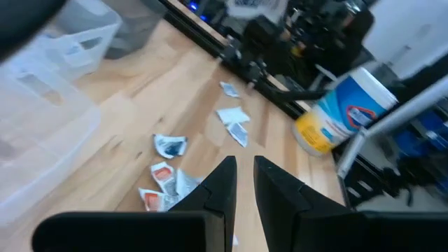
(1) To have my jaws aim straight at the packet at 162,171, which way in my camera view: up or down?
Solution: down
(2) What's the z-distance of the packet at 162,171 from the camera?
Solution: 0.282 meters
